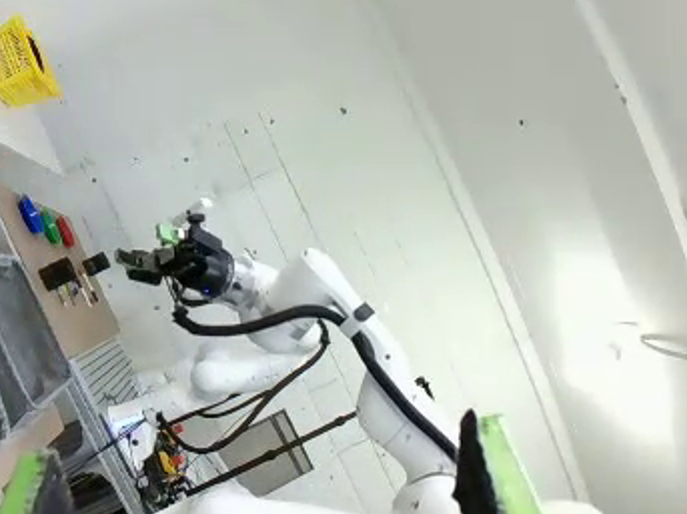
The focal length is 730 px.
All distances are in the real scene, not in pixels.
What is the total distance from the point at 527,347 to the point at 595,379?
1.856ft

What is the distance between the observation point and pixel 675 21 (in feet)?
6.246

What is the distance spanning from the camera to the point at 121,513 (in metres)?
2.255

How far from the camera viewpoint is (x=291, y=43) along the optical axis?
12.230ft

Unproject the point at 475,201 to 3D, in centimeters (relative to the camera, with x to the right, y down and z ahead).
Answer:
(69.6, -29.0, 376.3)

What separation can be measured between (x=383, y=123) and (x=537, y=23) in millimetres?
1352

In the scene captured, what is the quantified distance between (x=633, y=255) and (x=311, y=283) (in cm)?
191.4

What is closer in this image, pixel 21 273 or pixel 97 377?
pixel 21 273

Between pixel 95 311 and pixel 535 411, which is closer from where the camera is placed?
pixel 95 311

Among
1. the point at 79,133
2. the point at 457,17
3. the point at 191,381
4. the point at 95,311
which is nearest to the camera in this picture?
the point at 191,381

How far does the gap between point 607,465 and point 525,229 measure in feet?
4.347

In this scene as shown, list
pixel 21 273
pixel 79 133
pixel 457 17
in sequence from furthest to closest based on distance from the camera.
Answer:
pixel 79 133 → pixel 457 17 → pixel 21 273

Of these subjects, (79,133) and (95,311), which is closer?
(95,311)

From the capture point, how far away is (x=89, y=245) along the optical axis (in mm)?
3562

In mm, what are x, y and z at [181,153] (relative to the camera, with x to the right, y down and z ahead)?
(-824, -538, 3636)

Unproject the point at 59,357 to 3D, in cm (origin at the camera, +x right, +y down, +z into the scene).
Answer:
(-45.1, 16.2, 109.0)

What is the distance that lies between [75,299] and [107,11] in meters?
1.599

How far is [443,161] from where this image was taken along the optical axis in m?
3.821

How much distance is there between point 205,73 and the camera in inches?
144.06

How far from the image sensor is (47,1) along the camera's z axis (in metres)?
2.985

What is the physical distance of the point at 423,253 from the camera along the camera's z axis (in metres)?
3.781

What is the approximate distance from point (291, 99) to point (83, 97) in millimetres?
1096

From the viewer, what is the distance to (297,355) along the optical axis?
2183 millimetres
